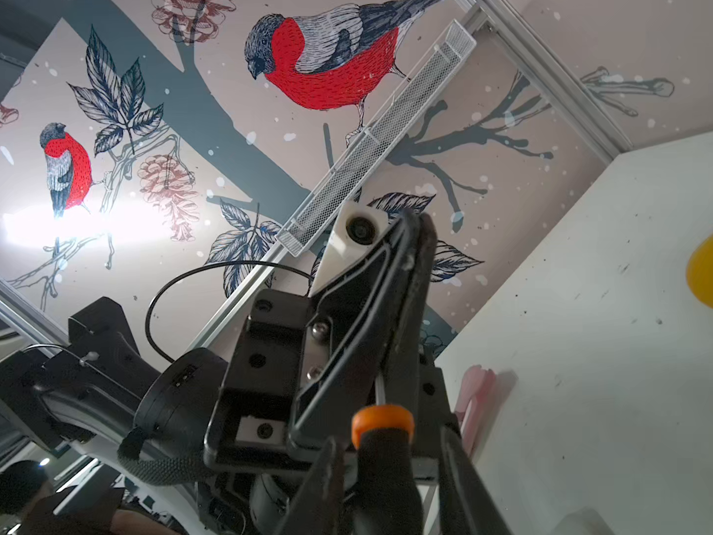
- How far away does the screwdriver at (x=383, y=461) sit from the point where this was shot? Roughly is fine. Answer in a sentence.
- The screwdriver at (x=383, y=461) appears at a camera distance of 9 centimeters.
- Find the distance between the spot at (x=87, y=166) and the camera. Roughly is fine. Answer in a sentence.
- Seen from the camera, the spot at (x=87, y=166) lies at a depth of 72 centimeters.
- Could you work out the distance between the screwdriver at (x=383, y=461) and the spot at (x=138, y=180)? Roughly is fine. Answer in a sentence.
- Going straight from the screwdriver at (x=383, y=461) to the spot at (x=138, y=180) covers 80 centimeters.
